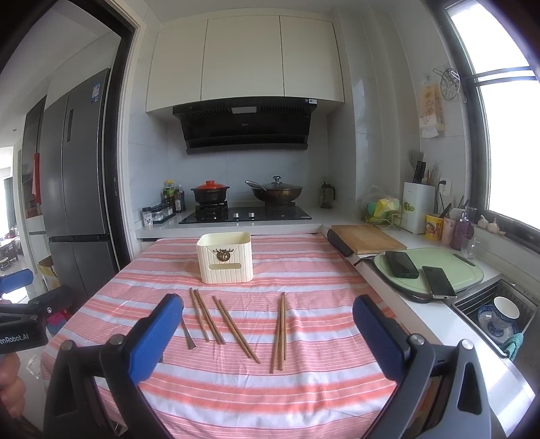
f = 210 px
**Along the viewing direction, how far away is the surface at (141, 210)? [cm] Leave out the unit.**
104.8

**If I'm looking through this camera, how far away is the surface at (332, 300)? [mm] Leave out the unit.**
509

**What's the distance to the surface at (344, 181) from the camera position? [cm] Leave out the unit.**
123.9

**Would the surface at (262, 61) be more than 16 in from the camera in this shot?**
Yes.

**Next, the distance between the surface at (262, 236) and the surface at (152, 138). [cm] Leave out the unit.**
101.2

